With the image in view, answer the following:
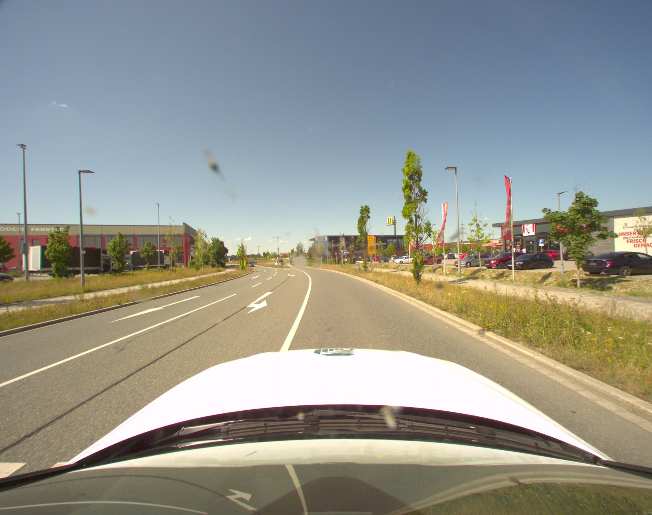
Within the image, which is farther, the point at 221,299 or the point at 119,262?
the point at 119,262

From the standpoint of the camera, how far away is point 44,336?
5709 millimetres

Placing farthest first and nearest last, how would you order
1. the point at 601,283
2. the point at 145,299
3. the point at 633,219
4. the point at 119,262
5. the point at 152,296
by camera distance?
the point at 633,219, the point at 119,262, the point at 601,283, the point at 152,296, the point at 145,299

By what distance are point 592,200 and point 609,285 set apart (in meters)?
5.52

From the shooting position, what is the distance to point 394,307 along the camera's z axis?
750cm

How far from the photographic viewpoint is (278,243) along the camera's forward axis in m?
56.8

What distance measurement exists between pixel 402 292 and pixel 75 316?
11481 mm

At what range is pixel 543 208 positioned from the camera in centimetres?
1314

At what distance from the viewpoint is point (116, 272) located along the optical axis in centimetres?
2840

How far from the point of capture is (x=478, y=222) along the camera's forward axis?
65.7 feet

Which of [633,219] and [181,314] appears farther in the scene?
[633,219]

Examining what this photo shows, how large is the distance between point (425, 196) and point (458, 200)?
546cm

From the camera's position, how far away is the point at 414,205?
1194 centimetres

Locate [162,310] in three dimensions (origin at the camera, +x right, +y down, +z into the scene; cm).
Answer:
(-571, 183, 828)

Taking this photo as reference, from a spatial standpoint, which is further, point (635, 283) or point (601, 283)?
point (601, 283)

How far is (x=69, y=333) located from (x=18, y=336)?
3.92ft

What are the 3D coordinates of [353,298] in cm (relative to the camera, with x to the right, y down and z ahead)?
(85, 161, 925)

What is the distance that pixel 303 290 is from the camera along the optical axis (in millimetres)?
12159

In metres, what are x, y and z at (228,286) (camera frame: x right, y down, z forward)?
(-6.90, 2.02, 16.41)

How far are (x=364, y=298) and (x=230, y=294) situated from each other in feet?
21.4

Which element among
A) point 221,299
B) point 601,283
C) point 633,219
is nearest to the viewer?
point 221,299

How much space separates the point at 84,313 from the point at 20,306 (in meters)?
4.77

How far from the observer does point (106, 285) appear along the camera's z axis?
646 inches
